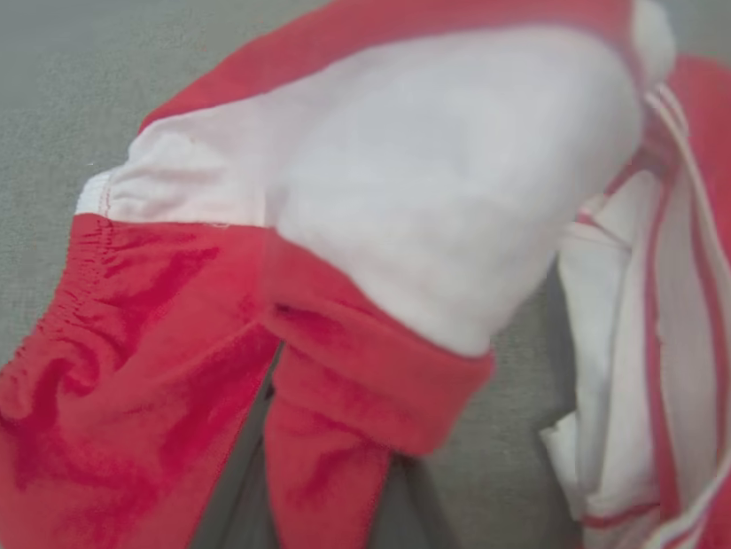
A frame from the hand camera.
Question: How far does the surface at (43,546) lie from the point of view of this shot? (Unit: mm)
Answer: It's roughly 100 millimeters from the lens.

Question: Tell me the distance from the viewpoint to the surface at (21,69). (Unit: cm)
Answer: Depth: 23.4 centimeters.

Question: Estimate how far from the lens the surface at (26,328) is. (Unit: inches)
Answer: 6.5 inches.

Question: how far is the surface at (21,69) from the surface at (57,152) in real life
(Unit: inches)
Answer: My estimate is 3.5 inches.

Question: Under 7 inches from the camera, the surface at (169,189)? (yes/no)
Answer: Yes.

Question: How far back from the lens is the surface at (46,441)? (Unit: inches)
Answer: The surface at (46,441) sits about 4.2 inches away.

